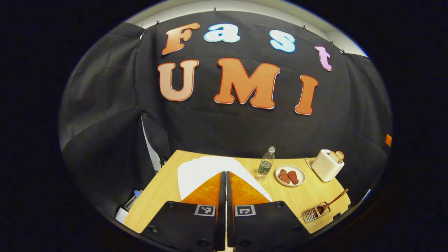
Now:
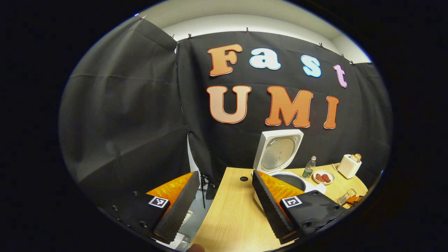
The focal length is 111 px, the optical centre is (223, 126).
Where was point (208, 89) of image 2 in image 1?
[159, 68]
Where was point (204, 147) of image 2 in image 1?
[158, 129]
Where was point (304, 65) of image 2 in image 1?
[272, 39]
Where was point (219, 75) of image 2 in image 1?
[170, 52]
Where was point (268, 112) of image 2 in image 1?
[218, 87]
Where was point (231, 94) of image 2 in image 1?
[179, 70]
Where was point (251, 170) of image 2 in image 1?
[200, 156]
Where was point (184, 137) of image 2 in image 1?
[136, 117]
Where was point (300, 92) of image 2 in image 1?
[261, 66]
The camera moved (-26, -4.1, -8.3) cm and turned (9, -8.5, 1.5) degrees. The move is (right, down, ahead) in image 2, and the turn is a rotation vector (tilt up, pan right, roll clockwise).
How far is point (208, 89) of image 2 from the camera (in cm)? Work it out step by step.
Match in image 1: (159, 68)
Lens distortion: too large to triangulate
Estimated depth ≈ 82.4 cm
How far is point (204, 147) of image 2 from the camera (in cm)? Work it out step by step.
Match in image 1: (158, 129)
Lens distortion: too large to triangulate
Estimated depth ≈ 102.9 cm
